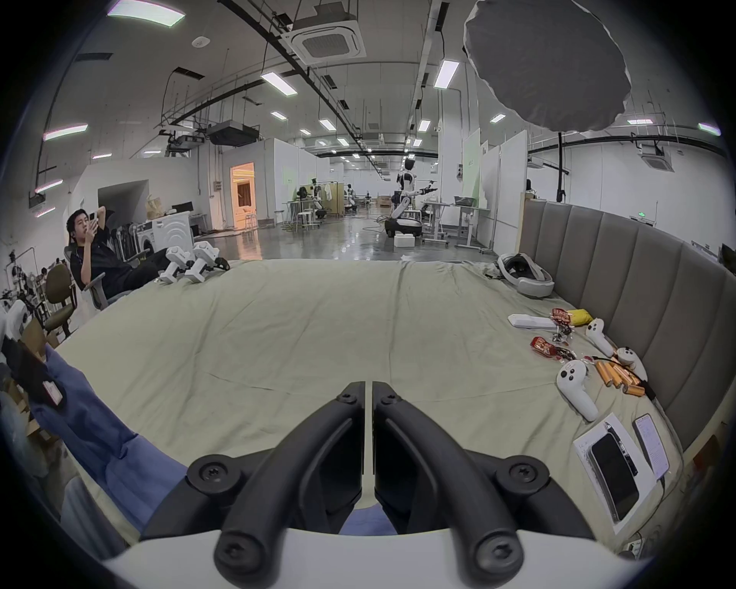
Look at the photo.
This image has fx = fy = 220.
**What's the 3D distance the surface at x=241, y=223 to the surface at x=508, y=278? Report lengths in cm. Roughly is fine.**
Roughly 765 cm in a straight line.

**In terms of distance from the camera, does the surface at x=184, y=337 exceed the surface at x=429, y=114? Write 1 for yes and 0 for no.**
0

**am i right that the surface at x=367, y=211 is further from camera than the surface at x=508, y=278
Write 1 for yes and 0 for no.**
1

